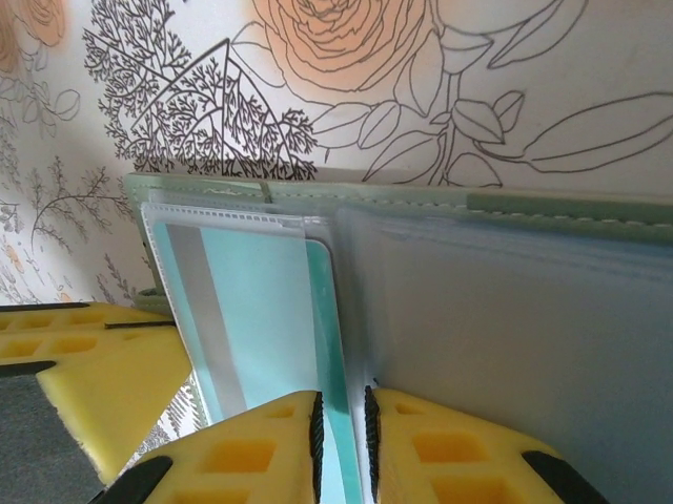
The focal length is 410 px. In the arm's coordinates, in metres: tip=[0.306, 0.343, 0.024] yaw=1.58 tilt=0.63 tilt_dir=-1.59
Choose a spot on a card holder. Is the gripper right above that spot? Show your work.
Card holder: at (524, 320)
Going straight down, the gripper lands at: (355, 396)
Error right in the image ≈ 0.031 m
Error up in the image ≈ 0.033 m
Image right, in the arm's axes = (cos(yaw), sin(yaw)) = (cos(1.58), sin(1.58)) = (-0.009, 1.000)
Image up, in the arm's axes = (-sin(yaw), cos(yaw)) = (-1.000, -0.009)
Move = error right × image right + error up × image up = 0.031 × (-0.009, 1.000) + 0.033 × (-1.000, -0.009) = (-0.033, 0.031) m
Goal = tip + move = (0.306, 0.343) + (-0.033, 0.031) = (0.273, 0.374) m
Length of the move = √((-0.033)² + 0.031²) = 0.045 m
Lined up (within 0.02 m)? 0.045 ≥ 0.02, so no
